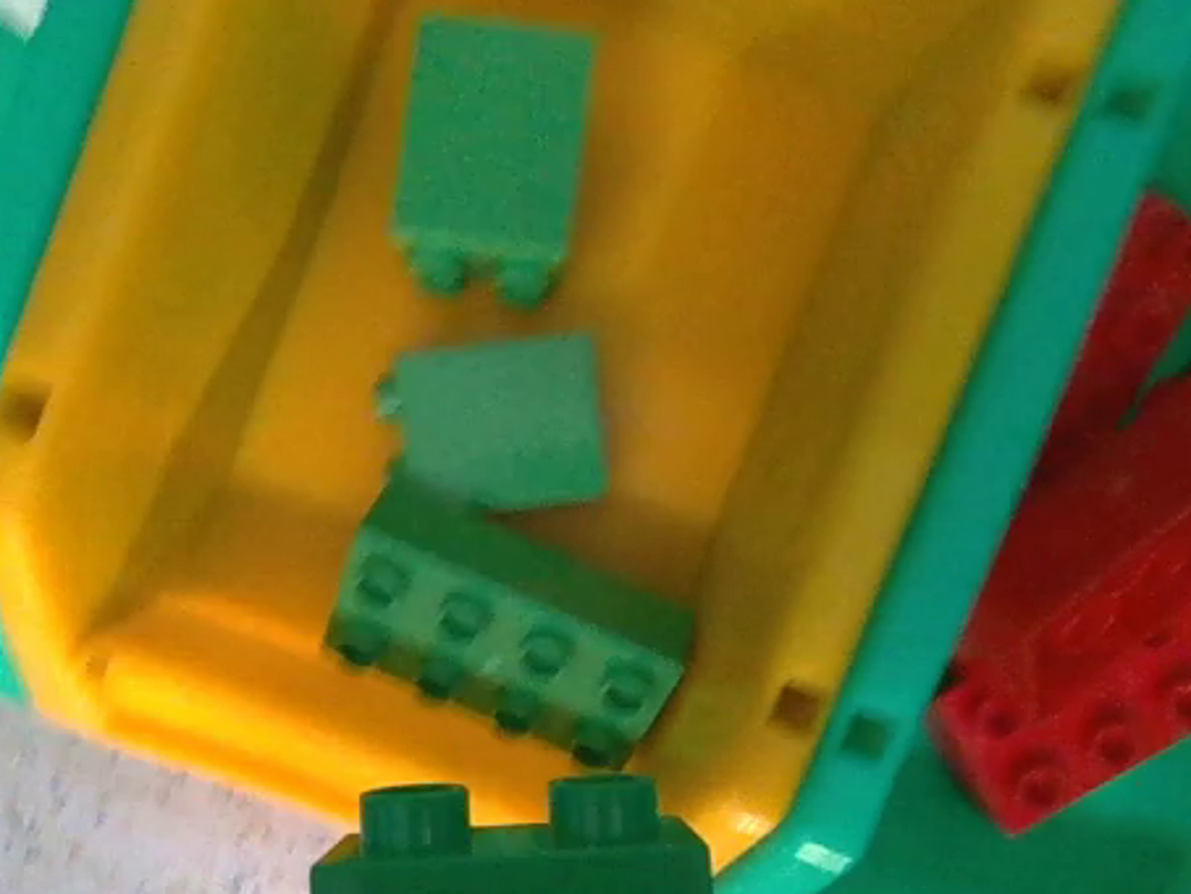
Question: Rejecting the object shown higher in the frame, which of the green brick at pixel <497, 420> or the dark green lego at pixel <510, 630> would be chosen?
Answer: the dark green lego

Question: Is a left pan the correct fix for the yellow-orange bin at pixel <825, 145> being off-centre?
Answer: no

